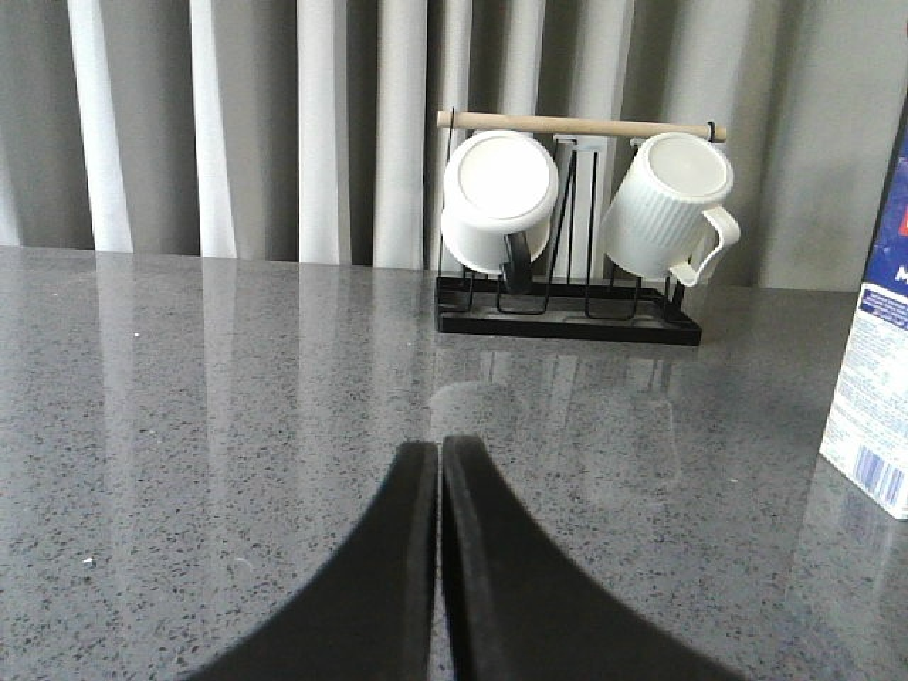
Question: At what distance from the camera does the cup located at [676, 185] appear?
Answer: The cup located at [676, 185] appears at a camera distance of 20.7 in.

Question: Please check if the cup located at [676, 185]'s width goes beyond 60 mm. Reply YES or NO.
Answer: YES.

